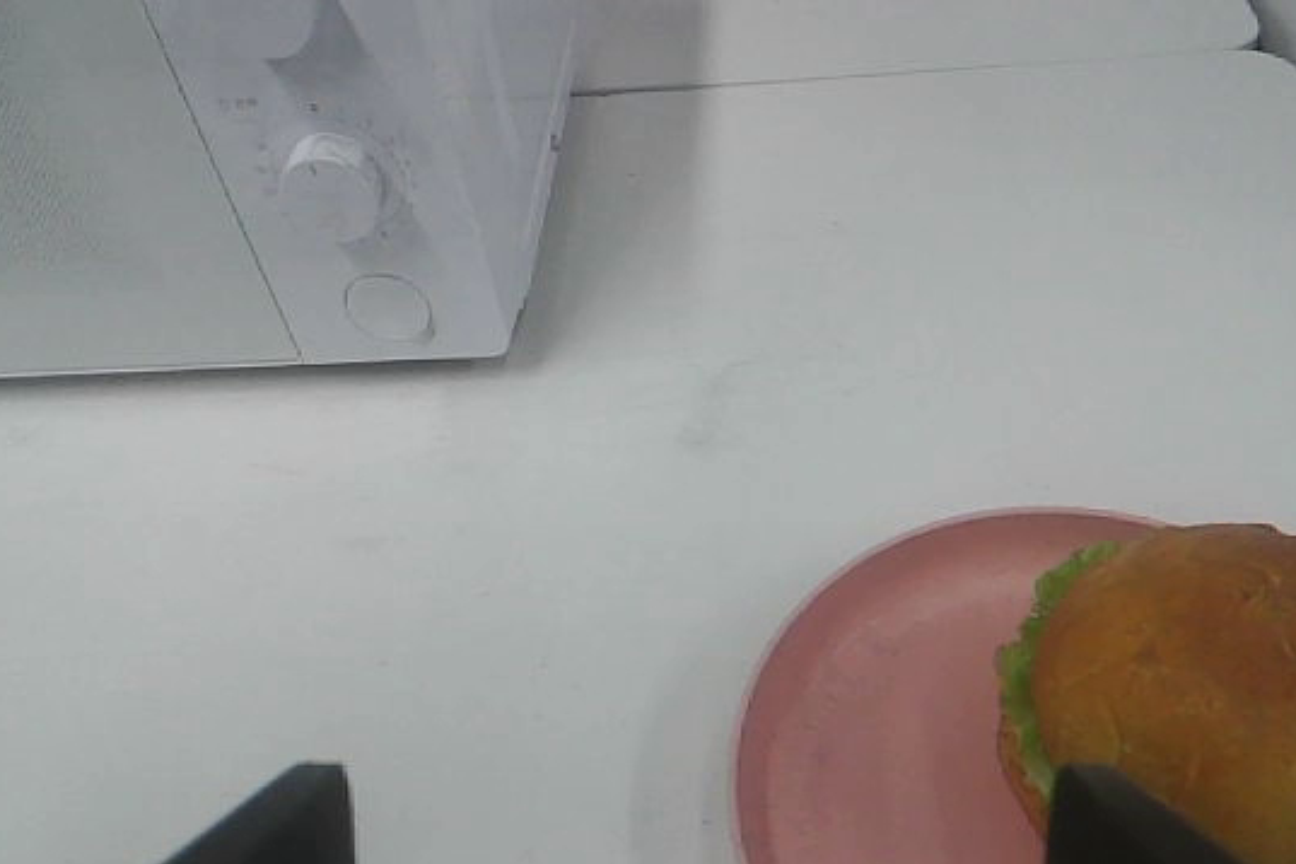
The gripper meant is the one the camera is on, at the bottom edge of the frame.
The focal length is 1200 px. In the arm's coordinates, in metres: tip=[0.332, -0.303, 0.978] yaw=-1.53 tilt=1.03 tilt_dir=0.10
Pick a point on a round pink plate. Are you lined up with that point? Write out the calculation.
Round pink plate: pixel (884, 821)
Where the gripper would land if lowered straight down: below the image
Offset right in the image ≈ 0.042 m
Offset up in the image ≈ 0.111 m
Image right, in the arm's axes = (cos(yaw), sin(yaw)) = (cos(-1.53), sin(-1.53)) = (0.041, -0.999)
Image up, in the arm's axes = (-sin(yaw), cos(yaw)) = (0.999, 0.041)
Move = offset right × image right + offset up × image up = 0.042 × (0.041, -0.999) + 0.111 × (0.999, 0.041) = (0.113, -0.037) m
Goal = tip + move = (0.332, -0.303) + (0.113, -0.037) = (0.445, -0.340) m
Distance to move = √(0.113² + (-0.037)²) = 0.119 m
Lined up (within 0.02 m)? 0.119 ≥ 0.02, so no
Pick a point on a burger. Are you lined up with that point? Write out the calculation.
Burger: pixel (1246, 689)
Where the gripper would land if lowered straight down: below the image
Offset right in the image ≈ 0.121 m
Offset up in the image ≈ 0.098 m
Image right, in the arm's axes = (cos(yaw), sin(yaw)) = (cos(-1.53), sin(-1.53)) = (0.041, -0.999)
Image up, in the arm's axes = (-sin(yaw), cos(yaw)) = (0.999, 0.041)
Move = offset right × image right + offset up × image up = 0.121 × (0.041, -0.999) + 0.098 × (0.999, 0.041) = (0.103, -0.117) m
Goal = tip + move = (0.332, -0.303) + (0.103, -0.117) = (0.435, -0.420) m
Distance to move = √(0.103² + (-0.117)²) = 0.156 m
Lined up (within 0.02 m)? 0.156 ≥ 0.02, so no
